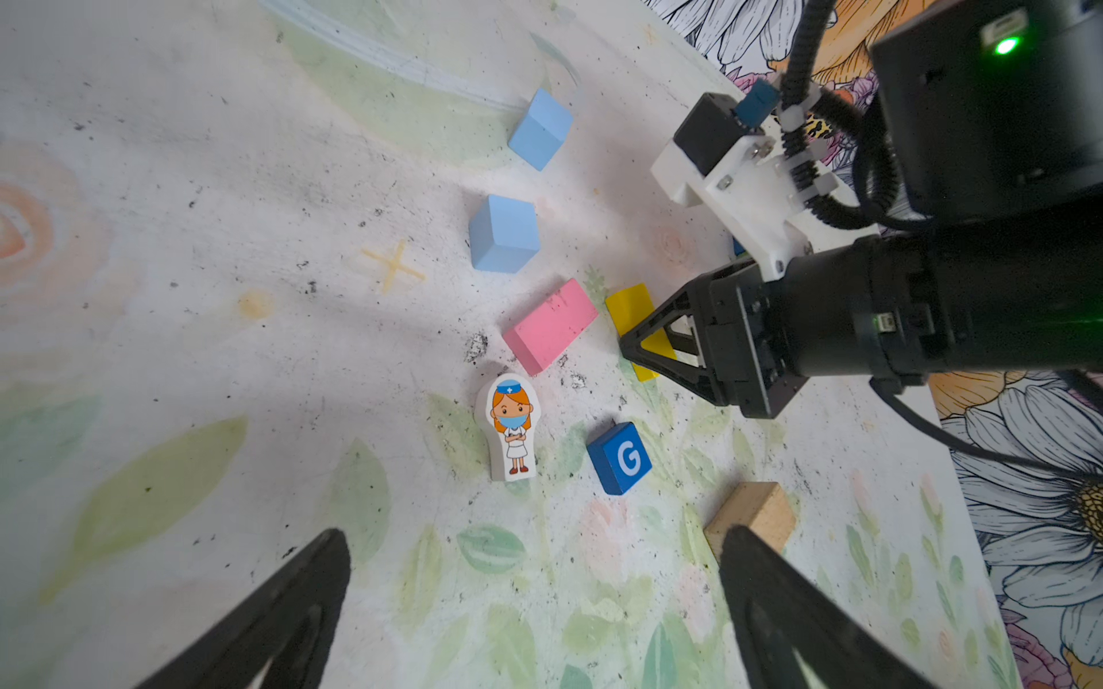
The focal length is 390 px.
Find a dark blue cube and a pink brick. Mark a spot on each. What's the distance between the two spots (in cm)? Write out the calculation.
Dark blue cube: pixel (618, 455), depth ≈ 22.6 cm
Pink brick: pixel (549, 328), depth ≈ 22.7 cm
Difference in the image plane ≈ 8.0 cm
Depth difference = 22.7 - 22.6 = 0.1 cm
Distance = √(difference in the image plane² + depth difference²) = √(8.0² + 0.1²) = 8.0 cm
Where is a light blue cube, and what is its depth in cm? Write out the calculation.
Location: (537, 139)
Edges: (522, 118), (562, 142)
Size in the image = √((562 - 522)² + (142 - 118)²) = 47 px
True size ≈ 3.0 cm
Distance from the camera = focal length × true size / size in the image = 390 × 3.0 / 47 = 24.9 cm
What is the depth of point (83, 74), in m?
0.159
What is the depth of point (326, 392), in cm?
17.1
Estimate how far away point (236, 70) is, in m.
0.192
